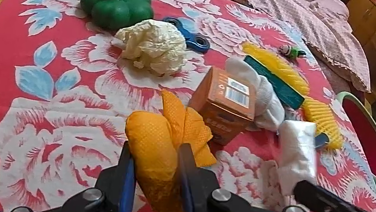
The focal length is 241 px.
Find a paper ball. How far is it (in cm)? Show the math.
Location: (154, 45)
Opposite edges: (116, 32), (186, 57)
Apparent span = sqrt((186 - 116)^2 + (57 - 32)^2) = 74 px
Physical span ≈ 7.7 cm
Distance from the camera = focal length * physical span / apparent span = 241 * 7.7 / 74 = 25.1 cm
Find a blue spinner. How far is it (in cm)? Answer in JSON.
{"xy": [195, 40], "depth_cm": 30.4}
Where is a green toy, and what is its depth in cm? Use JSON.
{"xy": [116, 4], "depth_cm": 26.8}
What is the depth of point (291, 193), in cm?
16.6
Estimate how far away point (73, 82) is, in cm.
21.3
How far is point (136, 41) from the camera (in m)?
0.235
